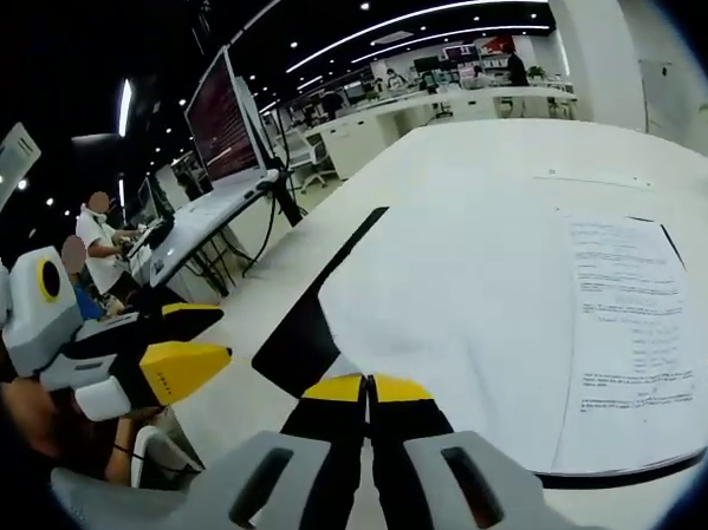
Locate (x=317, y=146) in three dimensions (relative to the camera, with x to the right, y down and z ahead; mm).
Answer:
(-462, -1467, 2837)

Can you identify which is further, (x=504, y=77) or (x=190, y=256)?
(x=504, y=77)

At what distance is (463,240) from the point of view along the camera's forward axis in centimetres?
27.1

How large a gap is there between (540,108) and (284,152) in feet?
14.285

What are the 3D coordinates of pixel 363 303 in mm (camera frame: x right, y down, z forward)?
(10, 40, 253)

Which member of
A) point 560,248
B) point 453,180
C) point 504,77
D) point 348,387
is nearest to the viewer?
point 348,387

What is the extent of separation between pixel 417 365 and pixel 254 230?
186.5 centimetres

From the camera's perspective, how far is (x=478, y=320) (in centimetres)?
18.5

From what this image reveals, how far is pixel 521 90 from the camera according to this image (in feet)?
5.464

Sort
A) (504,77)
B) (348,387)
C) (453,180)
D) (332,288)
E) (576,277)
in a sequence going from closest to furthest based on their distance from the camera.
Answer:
1. (348,387)
2. (576,277)
3. (332,288)
4. (453,180)
5. (504,77)

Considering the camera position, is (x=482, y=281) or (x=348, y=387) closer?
(x=348, y=387)

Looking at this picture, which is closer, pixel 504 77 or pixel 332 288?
pixel 332 288

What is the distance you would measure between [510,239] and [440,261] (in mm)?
87

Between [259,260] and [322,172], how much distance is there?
9.473ft

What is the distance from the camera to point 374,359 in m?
0.204

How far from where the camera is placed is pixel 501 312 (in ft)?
0.587

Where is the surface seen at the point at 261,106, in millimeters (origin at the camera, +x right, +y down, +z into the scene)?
(-2082, -3531, 4488)

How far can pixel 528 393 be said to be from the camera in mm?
119

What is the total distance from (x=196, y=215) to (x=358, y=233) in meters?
0.317

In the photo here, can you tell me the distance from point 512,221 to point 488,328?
160 millimetres

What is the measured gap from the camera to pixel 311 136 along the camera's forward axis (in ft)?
9.491

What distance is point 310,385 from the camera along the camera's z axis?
0.203m

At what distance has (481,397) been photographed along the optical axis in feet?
0.442
